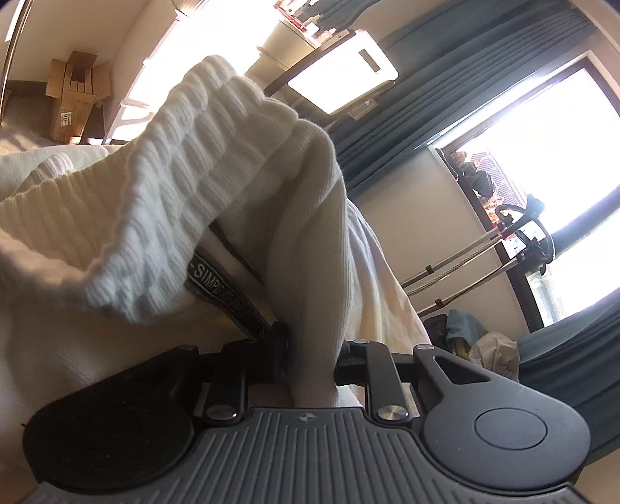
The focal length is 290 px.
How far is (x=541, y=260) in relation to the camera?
0.852 m

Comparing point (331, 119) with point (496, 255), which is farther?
point (496, 255)

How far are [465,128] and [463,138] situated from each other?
0.085m

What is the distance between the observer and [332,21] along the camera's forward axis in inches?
41.44

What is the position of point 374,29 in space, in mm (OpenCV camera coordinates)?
(382, -1303, 1231)

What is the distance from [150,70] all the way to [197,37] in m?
0.164

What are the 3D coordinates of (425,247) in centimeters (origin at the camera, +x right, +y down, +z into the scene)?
(63.5, -6.4, 147.3)

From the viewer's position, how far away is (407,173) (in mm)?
1495

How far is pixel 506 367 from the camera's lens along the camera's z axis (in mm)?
1034

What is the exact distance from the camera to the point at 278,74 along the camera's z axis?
3.008 ft

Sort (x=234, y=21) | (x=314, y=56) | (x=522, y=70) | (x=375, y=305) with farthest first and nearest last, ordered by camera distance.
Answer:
(x=522, y=70) → (x=314, y=56) → (x=234, y=21) → (x=375, y=305)

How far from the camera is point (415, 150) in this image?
4.546 feet

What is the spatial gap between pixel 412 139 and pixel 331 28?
0.717m

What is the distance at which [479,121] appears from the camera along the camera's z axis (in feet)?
4.358

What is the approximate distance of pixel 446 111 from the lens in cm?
124.1

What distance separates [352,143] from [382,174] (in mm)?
251

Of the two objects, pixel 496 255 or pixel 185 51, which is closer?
pixel 185 51
